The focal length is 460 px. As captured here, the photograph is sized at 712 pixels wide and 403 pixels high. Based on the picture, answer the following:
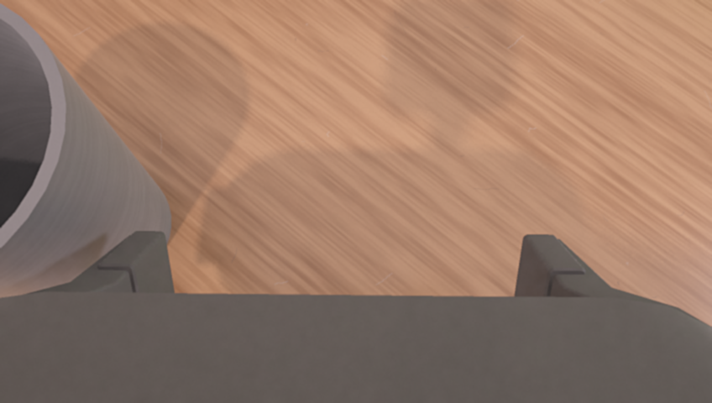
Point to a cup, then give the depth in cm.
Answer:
(72, 176), 10.5 cm

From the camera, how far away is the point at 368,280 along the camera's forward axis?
19.2 centimetres

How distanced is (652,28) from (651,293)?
132mm

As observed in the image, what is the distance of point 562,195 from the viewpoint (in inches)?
8.09

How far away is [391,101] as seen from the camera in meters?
0.21

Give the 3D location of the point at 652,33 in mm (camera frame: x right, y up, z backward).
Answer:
(148, 84, -229)

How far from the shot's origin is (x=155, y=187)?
17.9cm

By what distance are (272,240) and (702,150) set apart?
202 millimetres

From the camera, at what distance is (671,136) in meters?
0.21

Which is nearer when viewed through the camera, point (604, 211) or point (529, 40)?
point (604, 211)

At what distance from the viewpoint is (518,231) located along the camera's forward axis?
20.0 cm

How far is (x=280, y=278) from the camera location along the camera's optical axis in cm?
19.1

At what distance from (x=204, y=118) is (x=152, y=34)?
0.05 m

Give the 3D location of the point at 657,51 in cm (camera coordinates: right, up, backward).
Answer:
(14.9, 7.4, -22.6)

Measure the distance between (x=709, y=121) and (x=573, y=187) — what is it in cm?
7.8

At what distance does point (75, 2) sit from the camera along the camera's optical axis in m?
0.22

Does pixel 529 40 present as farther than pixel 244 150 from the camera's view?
Yes

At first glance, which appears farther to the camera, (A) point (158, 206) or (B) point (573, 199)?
(B) point (573, 199)
